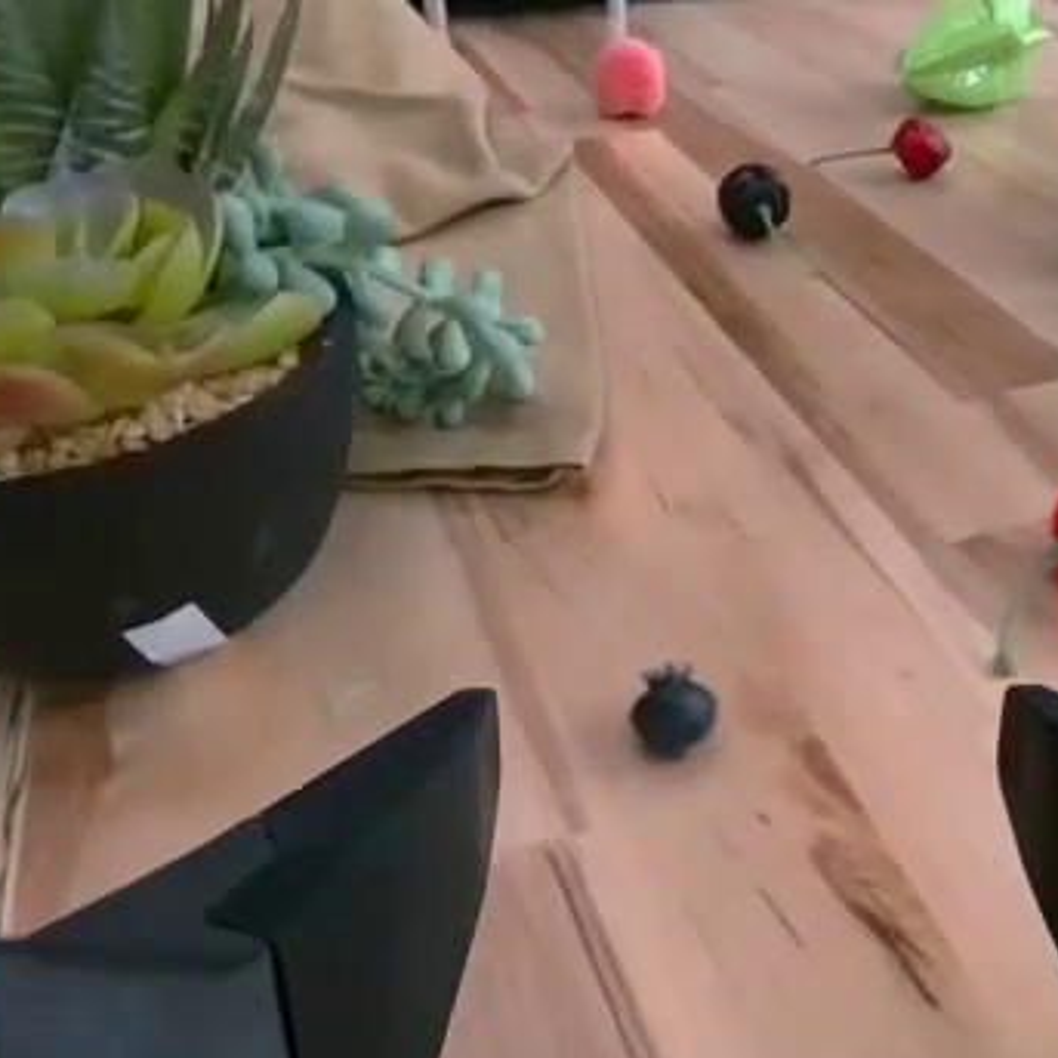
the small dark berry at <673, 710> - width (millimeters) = 15
